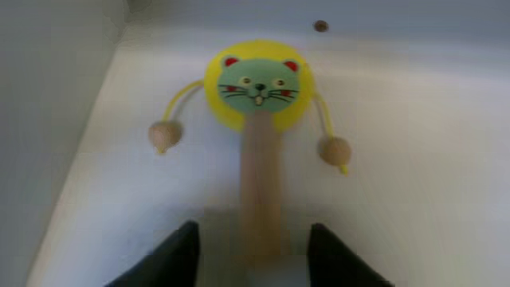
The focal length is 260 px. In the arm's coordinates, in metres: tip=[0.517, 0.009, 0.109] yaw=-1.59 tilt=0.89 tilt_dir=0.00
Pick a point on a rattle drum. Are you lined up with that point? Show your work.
Rattle drum: pixel (259, 88)
Spot straight below the gripper: (254, 226)
Gap right in the picture ≈ 0.001 m
Gap up in the picture ≈ 0.060 m
Picture right, in the arm's axes = (cos(yaw), sin(yaw)) = (cos(-1.59), sin(-1.59)) = (-0.019, -1.000)
Picture up, in the arm's axes = (-sin(yaw), cos(yaw)) = (1.000, -0.019)
Move = gap right × picture right + gap up × picture up = 0.001 × (-0.019, -1.000) + 0.060 × (1.000, -0.019) = (0.060, -0.002) m
New position = tip + move = (0.517, 0.009) + (0.060, -0.002) = (0.577, 0.007) m
Length of the move = √(0.060² + (-0.002)²) = 0.060 m
Lined up (within 0.02 m)? 0.060 ≥ 0.02, so no
